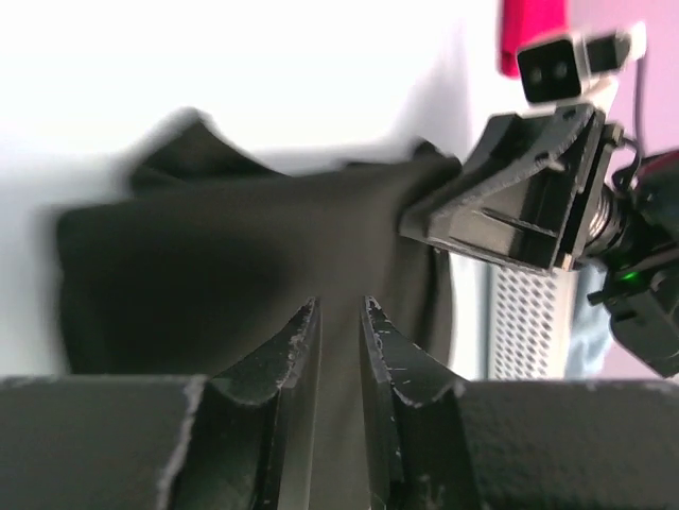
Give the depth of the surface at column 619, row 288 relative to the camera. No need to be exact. Depth: 28 centimeters.
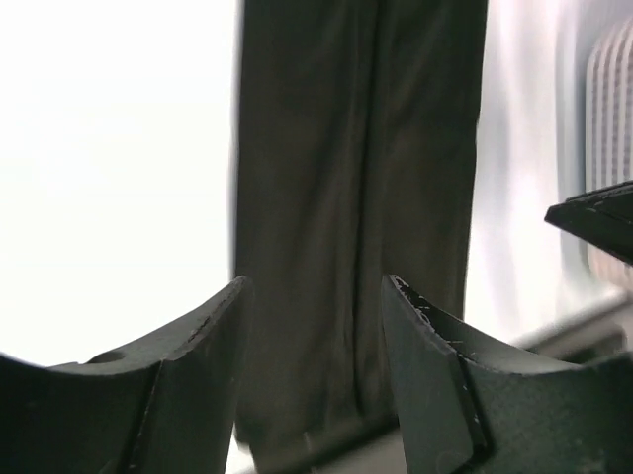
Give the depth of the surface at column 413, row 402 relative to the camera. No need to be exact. Depth: 10 centimeters.
